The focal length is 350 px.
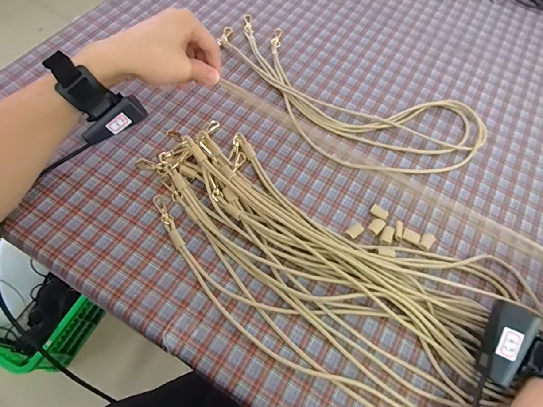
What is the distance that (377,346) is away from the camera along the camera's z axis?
35.3cm

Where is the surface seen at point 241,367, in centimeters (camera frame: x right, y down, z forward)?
(-2.9, 15.5, 33.1)

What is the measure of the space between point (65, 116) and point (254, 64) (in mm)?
275

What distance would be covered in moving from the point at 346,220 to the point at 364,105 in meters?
0.192

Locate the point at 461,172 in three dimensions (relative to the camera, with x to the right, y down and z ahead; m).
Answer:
(0.252, -0.041, 0.465)

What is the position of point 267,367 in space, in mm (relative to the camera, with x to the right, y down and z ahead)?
(-4, 157, 334)

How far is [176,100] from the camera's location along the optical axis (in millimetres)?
483

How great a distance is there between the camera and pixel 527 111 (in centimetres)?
52.8

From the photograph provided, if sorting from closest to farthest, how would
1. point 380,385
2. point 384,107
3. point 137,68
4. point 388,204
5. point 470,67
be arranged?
point 380,385, point 137,68, point 388,204, point 384,107, point 470,67

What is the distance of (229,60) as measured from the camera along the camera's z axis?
0.523m

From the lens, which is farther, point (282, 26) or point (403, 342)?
point (282, 26)

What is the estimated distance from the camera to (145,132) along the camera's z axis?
0.452 m

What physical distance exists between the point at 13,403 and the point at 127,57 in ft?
3.478

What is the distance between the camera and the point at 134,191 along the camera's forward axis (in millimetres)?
411

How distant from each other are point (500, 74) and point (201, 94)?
47.4 centimetres

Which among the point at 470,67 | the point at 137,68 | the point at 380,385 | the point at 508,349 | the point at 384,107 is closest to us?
the point at 508,349

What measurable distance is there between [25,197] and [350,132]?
1.324ft

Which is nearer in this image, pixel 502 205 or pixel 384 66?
pixel 502 205

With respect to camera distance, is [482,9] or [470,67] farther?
[482,9]

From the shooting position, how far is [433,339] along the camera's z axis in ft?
1.141

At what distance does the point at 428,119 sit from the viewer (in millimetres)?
506

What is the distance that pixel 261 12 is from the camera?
585mm

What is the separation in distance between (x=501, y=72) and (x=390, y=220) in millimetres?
355
